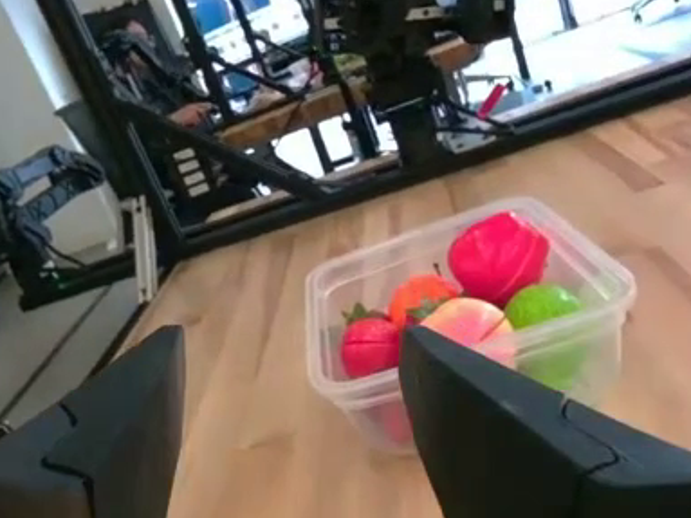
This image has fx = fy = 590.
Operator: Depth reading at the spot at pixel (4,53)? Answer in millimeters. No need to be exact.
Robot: Around 3508 millimetres.
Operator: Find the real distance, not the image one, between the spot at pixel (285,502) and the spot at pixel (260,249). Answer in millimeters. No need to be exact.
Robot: About 440 millimetres apart.
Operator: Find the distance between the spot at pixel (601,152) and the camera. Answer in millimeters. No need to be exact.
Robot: It's roughly 627 millimetres from the lens.
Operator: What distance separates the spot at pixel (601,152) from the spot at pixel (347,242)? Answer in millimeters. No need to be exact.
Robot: My estimate is 267 millimetres.
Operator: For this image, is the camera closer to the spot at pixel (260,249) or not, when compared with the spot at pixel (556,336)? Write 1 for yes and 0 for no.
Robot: 0
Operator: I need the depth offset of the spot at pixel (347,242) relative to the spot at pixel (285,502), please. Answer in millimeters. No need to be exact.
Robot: Estimated 322 millimetres.
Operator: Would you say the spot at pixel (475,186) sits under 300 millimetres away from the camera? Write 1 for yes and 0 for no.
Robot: 0
